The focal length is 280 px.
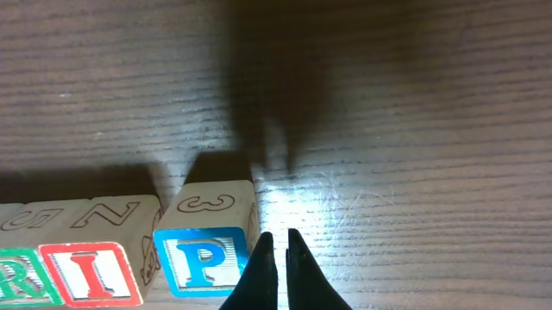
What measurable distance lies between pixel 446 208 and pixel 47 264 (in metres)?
0.151

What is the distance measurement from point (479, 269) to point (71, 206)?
18.1 cm

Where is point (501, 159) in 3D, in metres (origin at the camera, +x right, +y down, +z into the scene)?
(0.088, 0.002, 0.106)

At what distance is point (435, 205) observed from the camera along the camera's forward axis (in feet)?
0.377

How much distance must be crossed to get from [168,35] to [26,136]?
0.073 m

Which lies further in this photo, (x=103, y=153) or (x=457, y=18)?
(x=103, y=153)

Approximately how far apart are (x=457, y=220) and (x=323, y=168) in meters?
0.063

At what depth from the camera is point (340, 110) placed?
102 mm

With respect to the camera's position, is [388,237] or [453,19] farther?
[388,237]

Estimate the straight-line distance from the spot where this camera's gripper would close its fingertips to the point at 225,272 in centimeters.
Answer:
1.7

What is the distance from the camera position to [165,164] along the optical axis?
112mm

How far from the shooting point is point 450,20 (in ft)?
0.293

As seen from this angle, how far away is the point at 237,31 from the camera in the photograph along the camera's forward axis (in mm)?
93

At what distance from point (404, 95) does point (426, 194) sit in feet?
0.141

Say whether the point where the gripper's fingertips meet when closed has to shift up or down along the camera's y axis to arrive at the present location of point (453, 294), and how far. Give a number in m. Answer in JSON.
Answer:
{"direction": "down", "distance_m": 0.033}

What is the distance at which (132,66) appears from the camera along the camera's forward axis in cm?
9.8

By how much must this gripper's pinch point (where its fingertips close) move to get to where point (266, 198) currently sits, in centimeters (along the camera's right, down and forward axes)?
(-0.3, -1.6, 2.2)

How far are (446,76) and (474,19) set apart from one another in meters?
0.018

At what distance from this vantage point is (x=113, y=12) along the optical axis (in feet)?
0.301

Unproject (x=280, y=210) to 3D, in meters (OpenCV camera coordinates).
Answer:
(0.003, 0.024, 0.118)

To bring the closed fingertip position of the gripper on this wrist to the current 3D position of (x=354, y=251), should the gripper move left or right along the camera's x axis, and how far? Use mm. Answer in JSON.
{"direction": "right", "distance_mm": 36}

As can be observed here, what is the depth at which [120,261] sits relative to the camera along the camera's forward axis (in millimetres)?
94

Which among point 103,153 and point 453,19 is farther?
point 103,153

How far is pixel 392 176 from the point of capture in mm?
111

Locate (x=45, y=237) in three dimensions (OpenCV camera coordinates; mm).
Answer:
(-80, 29, 97)
